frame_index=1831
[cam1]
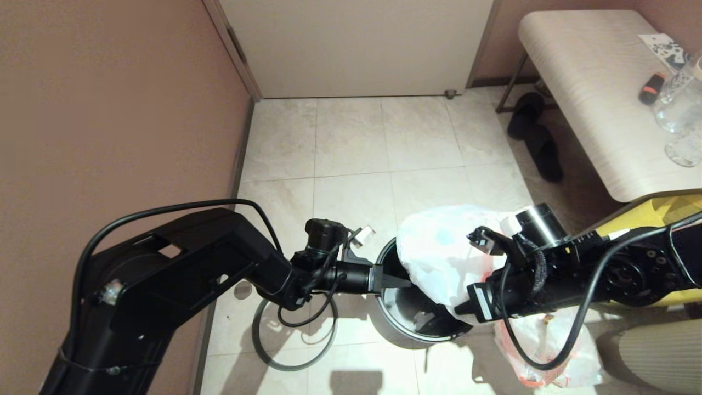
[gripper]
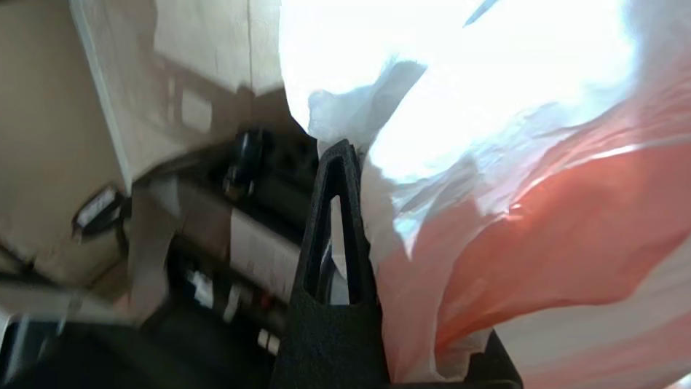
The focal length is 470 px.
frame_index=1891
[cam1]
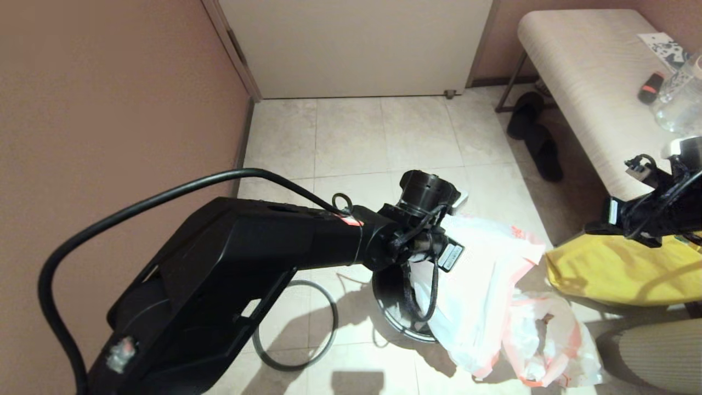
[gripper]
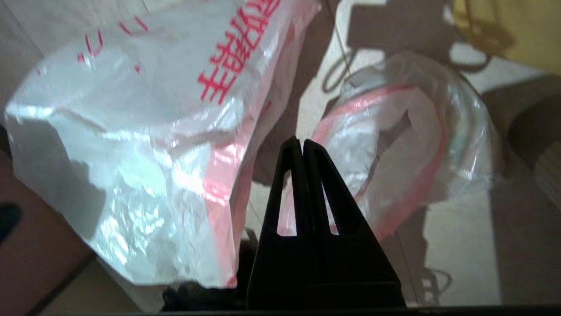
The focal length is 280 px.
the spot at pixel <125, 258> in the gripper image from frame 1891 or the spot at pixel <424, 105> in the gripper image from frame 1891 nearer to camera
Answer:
spot at pixel <125, 258> in the gripper image from frame 1891
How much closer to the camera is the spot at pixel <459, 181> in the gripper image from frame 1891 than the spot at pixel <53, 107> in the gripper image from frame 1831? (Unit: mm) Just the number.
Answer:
371
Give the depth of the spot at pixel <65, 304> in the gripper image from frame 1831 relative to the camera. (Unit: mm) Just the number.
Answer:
370
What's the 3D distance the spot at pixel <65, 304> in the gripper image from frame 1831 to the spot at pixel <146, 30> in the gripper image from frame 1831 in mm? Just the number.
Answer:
473
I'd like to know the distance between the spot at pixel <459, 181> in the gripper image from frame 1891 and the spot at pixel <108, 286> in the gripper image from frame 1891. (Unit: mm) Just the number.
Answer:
1088
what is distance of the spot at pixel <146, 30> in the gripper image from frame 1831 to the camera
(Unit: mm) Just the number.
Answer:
689
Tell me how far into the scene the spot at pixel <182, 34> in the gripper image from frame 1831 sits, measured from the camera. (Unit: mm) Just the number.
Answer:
661
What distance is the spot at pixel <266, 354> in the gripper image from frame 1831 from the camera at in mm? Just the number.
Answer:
453
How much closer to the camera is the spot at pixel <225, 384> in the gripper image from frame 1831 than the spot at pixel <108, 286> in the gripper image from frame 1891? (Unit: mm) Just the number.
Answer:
574
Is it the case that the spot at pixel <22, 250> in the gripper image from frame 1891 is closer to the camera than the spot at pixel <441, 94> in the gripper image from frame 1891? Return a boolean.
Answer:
false
